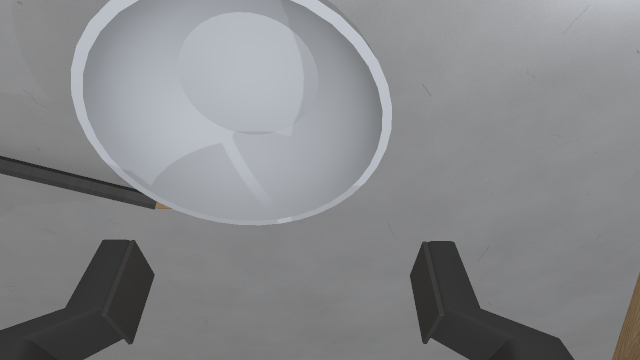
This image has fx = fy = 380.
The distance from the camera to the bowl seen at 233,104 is 5.9 in.
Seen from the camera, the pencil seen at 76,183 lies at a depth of 7.0 in.
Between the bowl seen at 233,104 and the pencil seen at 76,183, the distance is 3.5 in.
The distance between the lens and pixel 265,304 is 11.3 in.
